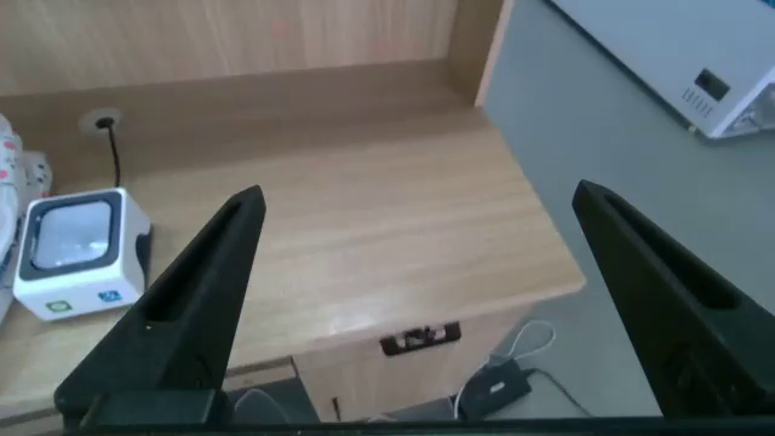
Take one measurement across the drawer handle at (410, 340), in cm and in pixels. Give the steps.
True size ~ 10.7 cm
Edge pixels: (381, 348), (459, 329)
Apparent size = sqrt((459 - 381)**2 + (348 - 329)**2) = 80 px
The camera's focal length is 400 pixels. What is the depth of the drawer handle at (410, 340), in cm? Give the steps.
Distance = focal length * true size / apparent size = 400 * 10.7 / 80 = 53.5 cm
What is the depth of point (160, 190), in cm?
51.9
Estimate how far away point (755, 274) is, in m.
1.591
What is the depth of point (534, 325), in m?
1.294
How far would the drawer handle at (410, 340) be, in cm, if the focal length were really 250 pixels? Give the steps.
Distance = focal length * true size / apparent size = 250 * 10.7 / 80 = 33.4 cm
